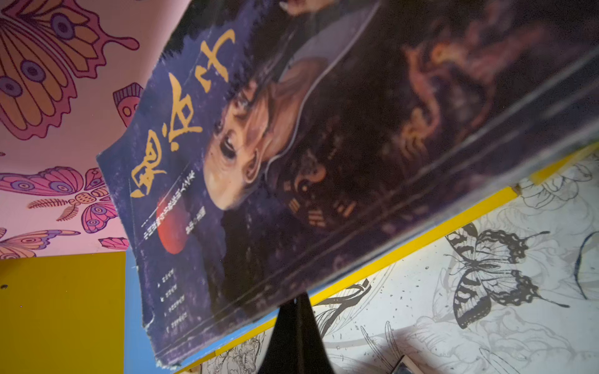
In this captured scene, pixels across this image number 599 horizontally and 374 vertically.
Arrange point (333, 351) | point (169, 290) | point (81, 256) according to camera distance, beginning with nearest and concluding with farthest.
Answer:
point (169, 290), point (333, 351), point (81, 256)

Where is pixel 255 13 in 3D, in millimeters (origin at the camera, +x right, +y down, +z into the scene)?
(-15, -64, 85)

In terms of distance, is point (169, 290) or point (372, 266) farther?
point (372, 266)

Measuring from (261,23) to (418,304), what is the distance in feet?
0.78

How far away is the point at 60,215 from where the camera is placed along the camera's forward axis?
0.44 m

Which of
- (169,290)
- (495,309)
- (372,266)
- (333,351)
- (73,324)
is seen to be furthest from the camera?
(73,324)

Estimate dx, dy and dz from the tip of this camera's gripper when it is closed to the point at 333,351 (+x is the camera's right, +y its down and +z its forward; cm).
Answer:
(4.6, 13.4, 15.1)

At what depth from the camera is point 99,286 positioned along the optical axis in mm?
329

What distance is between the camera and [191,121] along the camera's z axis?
0.361 feet

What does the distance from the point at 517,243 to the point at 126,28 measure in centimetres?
43.1

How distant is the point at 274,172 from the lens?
74mm

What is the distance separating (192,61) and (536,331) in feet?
0.91

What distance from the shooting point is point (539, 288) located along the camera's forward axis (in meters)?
0.15

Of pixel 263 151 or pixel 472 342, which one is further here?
pixel 472 342

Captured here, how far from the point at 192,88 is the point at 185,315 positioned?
0.11 meters

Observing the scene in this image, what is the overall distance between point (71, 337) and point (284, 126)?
1.380 feet

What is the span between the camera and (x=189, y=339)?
0.10 metres

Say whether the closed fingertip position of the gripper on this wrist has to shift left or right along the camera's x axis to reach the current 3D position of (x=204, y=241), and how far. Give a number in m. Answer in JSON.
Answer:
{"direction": "left", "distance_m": 0.041}

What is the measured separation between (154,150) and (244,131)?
3.21 inches

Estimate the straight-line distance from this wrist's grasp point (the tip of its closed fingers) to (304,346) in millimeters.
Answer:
31

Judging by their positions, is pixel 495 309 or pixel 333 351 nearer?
pixel 495 309

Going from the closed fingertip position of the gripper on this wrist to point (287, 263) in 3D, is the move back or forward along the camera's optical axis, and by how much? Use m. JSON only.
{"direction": "back", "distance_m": 0.026}

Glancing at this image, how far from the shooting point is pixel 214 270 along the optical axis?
3.67 inches

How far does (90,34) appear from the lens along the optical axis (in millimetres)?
239

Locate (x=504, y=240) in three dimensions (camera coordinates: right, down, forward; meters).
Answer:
(0.165, 0.043, 0.164)

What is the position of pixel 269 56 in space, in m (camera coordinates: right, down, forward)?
(-0.009, -0.044, 0.079)

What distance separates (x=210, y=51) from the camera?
10.2 cm
